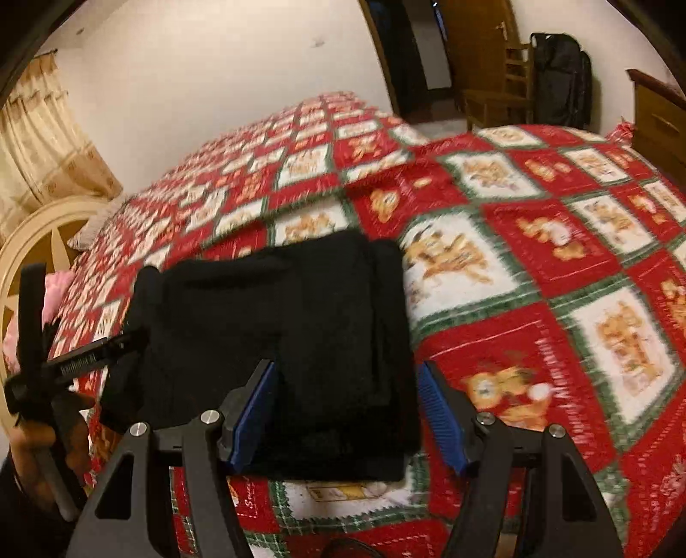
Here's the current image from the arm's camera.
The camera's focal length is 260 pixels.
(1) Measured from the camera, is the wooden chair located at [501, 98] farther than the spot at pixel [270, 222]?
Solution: yes
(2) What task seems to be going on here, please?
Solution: Folding a black piece of fabric, it seems.
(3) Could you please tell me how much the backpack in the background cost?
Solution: I'm afraid the photo doesn't show what the backpack cost, so I can't tell.
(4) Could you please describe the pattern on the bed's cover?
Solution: It has a patchwork-style pattern of red and white squares with green borders and teddy bears.
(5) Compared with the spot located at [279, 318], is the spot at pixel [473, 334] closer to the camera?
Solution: yes
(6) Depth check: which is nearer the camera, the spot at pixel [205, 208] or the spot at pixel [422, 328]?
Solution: the spot at pixel [422, 328]
